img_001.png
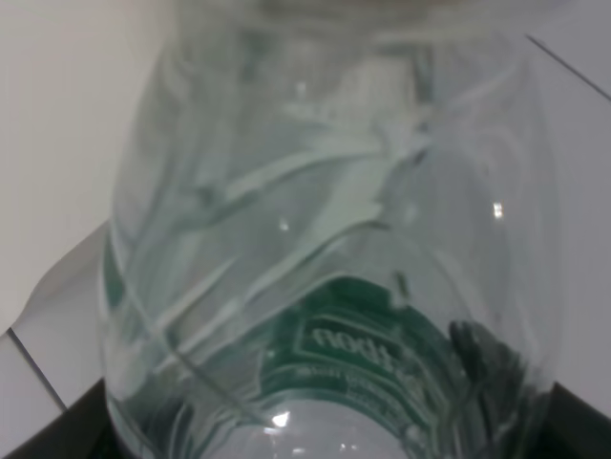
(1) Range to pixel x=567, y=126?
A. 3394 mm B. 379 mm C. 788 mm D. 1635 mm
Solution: B. 379 mm
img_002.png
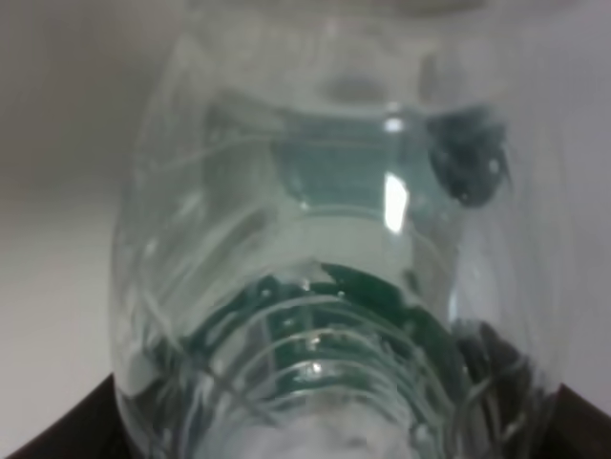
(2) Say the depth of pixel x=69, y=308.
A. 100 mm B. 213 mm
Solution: B. 213 mm
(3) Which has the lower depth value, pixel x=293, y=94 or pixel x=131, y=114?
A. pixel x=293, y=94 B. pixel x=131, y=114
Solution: B. pixel x=131, y=114
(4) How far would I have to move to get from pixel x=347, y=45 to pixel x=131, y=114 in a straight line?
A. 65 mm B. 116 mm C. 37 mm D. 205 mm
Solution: B. 116 mm
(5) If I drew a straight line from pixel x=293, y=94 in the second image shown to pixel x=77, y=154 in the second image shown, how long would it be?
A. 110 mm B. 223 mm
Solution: A. 110 mm
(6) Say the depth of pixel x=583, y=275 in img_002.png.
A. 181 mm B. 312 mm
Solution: B. 312 mm
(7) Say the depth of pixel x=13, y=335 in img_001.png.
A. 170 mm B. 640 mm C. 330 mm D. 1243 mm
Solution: C. 330 mm
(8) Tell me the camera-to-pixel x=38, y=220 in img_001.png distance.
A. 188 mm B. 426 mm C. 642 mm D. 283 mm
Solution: D. 283 mm
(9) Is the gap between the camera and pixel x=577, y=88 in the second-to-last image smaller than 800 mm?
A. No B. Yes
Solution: B. Yes
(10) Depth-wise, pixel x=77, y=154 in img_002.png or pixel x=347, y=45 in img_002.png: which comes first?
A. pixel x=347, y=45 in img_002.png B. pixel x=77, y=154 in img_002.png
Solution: B. pixel x=77, y=154 in img_002.png
